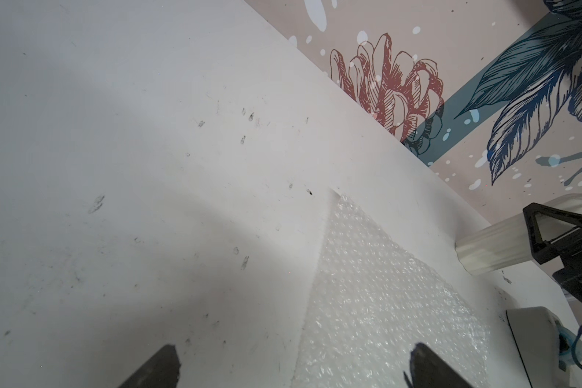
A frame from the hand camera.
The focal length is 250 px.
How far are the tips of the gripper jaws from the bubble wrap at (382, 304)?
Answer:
180mm
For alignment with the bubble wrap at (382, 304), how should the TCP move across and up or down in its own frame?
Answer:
91mm right; 99mm down
